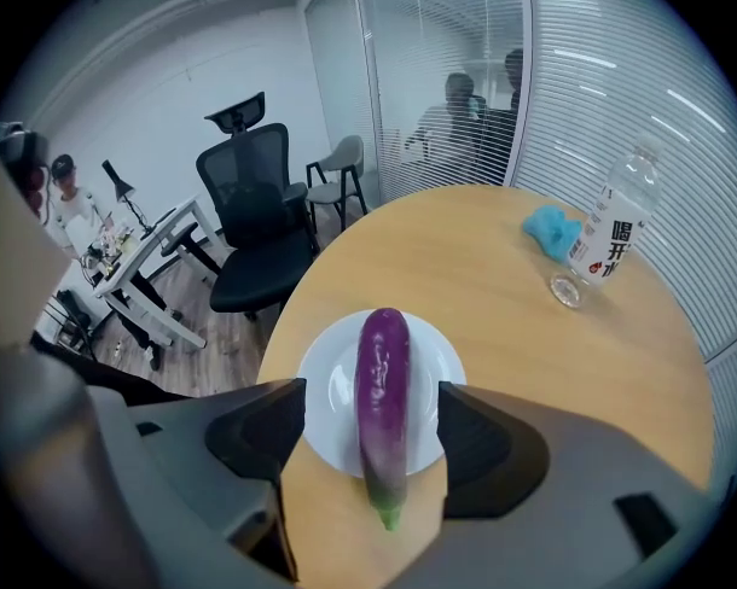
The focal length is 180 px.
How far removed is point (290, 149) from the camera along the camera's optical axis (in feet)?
5.790

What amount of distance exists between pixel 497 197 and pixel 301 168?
239.4 cm

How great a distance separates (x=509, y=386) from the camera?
139 millimetres

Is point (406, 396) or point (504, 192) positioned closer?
point (406, 396)

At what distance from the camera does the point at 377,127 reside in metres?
1.073

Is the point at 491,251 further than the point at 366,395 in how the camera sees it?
Yes

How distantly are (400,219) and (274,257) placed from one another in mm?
698

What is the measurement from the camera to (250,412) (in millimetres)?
49

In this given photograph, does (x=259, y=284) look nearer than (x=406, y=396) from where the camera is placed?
No

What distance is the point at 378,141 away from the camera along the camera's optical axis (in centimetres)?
115.8

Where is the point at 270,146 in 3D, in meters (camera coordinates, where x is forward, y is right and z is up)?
(0.708, -0.501, 0.750)

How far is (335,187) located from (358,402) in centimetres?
163.3

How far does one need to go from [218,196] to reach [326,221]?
4.161 ft

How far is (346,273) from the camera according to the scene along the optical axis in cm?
26.1

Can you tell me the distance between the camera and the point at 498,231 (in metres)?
0.294

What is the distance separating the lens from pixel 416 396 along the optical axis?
143 millimetres

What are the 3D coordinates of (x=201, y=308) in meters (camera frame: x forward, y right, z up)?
(1.320, -1.523, -0.127)

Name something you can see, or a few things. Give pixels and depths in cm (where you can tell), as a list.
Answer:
- round wooden table [492, 279]: 22.5 cm
- blue cloth [551, 231]
- white plate [329, 388]: 15.6 cm
- purple eggplant [383, 400]: 11.3 cm
- water bottle [613, 248]
